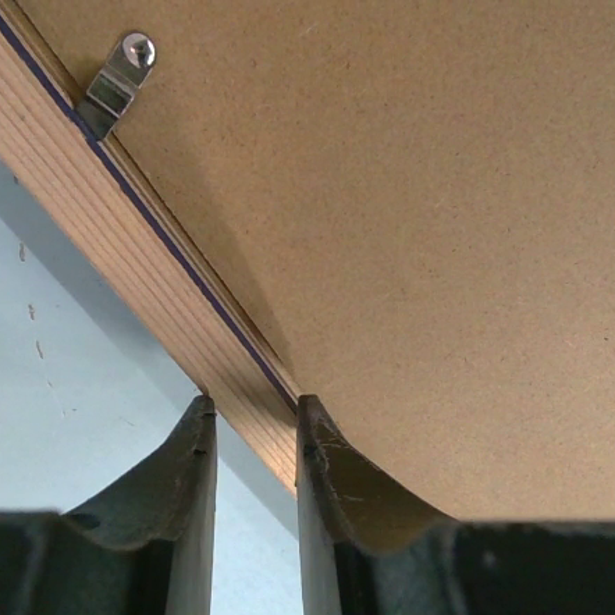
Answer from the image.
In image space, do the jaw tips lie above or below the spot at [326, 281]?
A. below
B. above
A

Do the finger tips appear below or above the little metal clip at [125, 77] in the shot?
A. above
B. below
B

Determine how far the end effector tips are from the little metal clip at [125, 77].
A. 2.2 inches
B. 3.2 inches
B

